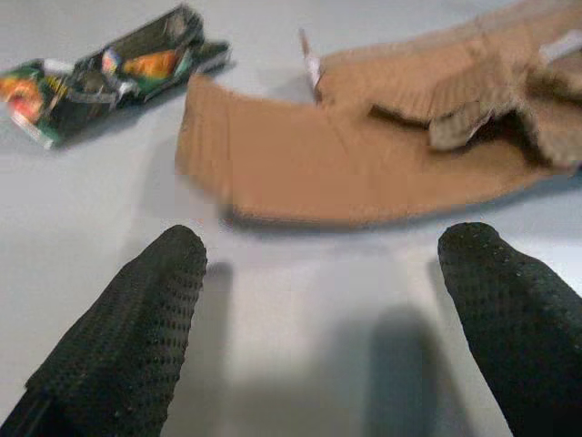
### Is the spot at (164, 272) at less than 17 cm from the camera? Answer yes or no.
Yes.

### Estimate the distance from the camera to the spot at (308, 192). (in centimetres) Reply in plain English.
13 cm, roughly.

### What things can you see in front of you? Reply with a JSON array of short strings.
["torn piece of brown cardboard", "crumpled dark wrapper with colorful print", "pale smooth surface", "two black textured gripper fingers"]

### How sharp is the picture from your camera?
The picture is somewhat blurry, with soft edges on the objects.

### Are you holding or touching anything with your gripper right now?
No, my gripper fingers are open with nothing between them.

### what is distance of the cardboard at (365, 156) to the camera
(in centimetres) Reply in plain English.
The cardboard at (365, 156) sits about 15 cm away.

